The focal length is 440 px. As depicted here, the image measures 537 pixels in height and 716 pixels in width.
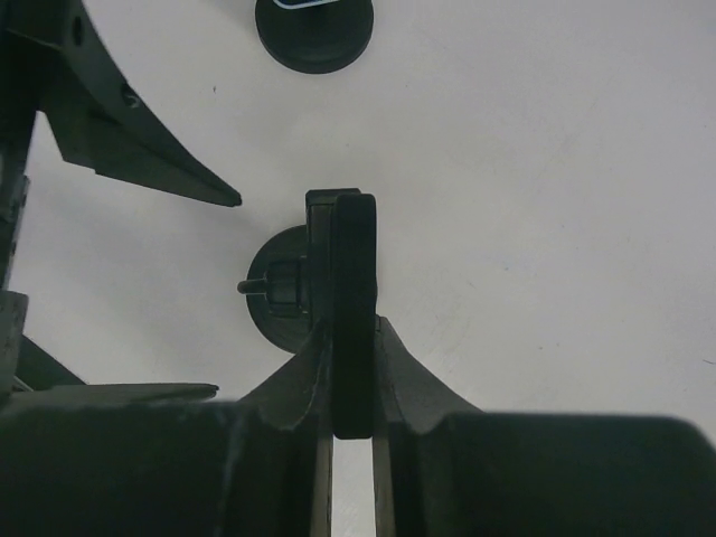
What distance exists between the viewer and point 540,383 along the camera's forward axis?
1.282ft

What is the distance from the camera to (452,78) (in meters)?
0.423

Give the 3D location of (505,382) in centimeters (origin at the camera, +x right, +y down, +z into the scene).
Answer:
(13.0, 9.6, 38.9)

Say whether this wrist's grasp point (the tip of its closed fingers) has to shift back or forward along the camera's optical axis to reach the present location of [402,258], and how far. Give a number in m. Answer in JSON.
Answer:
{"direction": "forward", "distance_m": 0.248}

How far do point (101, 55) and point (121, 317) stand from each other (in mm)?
288

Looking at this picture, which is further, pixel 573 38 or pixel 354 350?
pixel 573 38

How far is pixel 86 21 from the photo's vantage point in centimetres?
12.7

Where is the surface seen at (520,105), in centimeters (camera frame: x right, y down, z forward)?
(15.8, -16.5, 42.5)

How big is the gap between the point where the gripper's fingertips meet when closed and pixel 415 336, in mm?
248

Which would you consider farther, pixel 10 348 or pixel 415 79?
pixel 415 79

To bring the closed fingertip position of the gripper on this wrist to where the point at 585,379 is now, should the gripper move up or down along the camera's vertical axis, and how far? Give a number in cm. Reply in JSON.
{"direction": "down", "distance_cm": 7.8}

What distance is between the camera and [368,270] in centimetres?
12.4

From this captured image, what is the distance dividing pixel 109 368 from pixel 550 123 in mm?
464

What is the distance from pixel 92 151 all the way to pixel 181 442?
0.184m

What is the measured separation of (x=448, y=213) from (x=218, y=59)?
0.260m

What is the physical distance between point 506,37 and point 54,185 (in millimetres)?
450

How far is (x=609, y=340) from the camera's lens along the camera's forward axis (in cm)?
40.0

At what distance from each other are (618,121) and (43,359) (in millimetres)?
575

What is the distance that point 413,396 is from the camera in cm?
8.1

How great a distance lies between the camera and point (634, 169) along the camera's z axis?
0.424 metres

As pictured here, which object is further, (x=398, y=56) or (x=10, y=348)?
(x=398, y=56)

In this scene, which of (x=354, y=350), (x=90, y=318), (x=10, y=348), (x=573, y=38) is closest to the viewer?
(x=354, y=350)

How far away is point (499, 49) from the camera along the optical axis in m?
0.431

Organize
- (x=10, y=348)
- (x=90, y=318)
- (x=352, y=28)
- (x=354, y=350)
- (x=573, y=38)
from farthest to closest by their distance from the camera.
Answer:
(x=573, y=38) → (x=352, y=28) → (x=90, y=318) → (x=10, y=348) → (x=354, y=350)

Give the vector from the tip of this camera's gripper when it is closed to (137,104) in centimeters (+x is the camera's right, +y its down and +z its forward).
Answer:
(-8.1, -8.0, 1.0)

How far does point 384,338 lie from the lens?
0.389 feet

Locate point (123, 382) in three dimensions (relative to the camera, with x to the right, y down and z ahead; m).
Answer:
(-0.200, 0.092, 0.368)
